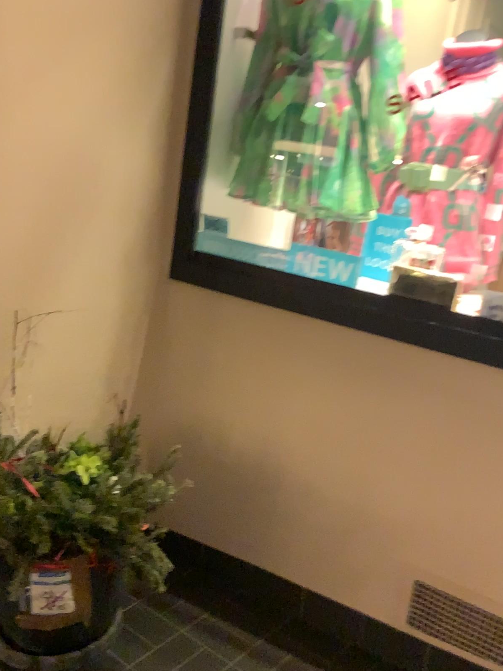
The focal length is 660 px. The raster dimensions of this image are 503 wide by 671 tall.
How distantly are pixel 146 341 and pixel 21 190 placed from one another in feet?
2.25

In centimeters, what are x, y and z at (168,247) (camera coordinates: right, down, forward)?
(-27, -29, 219)

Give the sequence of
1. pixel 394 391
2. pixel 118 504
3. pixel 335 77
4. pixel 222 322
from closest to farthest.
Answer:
pixel 118 504 < pixel 394 391 < pixel 335 77 < pixel 222 322

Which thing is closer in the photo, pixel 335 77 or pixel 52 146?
pixel 52 146

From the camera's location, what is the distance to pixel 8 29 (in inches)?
64.2

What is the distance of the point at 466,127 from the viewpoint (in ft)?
6.97

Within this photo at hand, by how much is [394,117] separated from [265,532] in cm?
136

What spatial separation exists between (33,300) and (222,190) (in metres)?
0.72

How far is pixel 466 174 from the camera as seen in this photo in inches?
84.3

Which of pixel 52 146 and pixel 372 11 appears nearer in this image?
pixel 52 146

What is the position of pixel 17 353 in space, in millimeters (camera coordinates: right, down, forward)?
(-662, 53, 1881)

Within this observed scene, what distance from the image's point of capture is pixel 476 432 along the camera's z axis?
1698mm

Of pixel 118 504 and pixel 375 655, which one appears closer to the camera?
pixel 118 504

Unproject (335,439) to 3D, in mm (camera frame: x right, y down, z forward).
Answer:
(245, 303, 1937)

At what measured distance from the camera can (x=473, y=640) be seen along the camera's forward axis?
1.77m

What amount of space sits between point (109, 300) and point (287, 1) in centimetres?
106

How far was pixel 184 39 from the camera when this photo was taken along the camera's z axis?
2025 mm

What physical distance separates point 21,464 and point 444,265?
4.68ft

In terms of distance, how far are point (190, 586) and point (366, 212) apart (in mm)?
1331

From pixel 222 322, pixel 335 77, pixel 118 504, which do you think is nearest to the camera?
pixel 118 504

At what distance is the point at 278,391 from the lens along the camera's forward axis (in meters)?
2.03

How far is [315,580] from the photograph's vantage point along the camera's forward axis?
2043 millimetres

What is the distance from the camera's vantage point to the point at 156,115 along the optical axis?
6.64 feet
